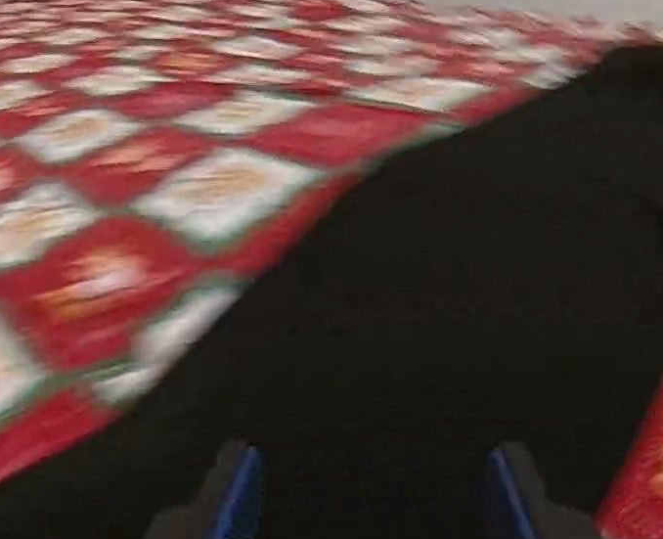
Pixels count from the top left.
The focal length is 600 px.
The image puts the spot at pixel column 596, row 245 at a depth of 9.9 inches.
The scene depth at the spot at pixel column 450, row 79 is 17.0 inches.
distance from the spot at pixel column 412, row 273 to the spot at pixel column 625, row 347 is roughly 3.6 inches
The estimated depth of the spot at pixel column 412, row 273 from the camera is 9.4 inches.
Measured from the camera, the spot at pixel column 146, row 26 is 27.7 inches away.
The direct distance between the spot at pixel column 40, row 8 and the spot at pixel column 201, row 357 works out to 38.4 inches.
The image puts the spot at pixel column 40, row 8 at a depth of 35.7 inches.
